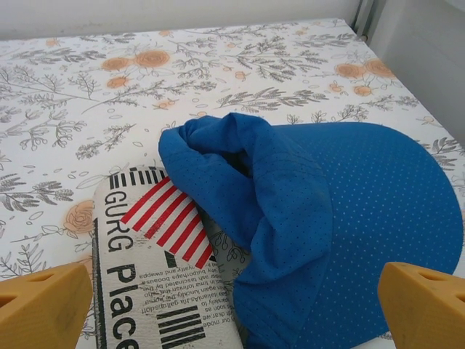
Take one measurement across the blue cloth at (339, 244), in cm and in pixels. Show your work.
Real span ≈ 12.3 cm
Opposite edges: (284, 126), (381, 333)
Apparent span = √((381 − 284)² + (333 − 126)²) = 229 px
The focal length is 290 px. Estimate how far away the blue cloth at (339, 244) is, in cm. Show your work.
Depth = focal length × real span / apparent span = 290 × 12.3 / 229 = 15.6 cm
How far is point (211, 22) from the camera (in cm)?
42.9
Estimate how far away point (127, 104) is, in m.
0.27
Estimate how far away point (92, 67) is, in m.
0.32
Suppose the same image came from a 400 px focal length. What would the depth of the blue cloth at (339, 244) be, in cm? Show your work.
Depth = focal length × real span / apparent span = 400 × 12.3 / 229 = 21.5 cm
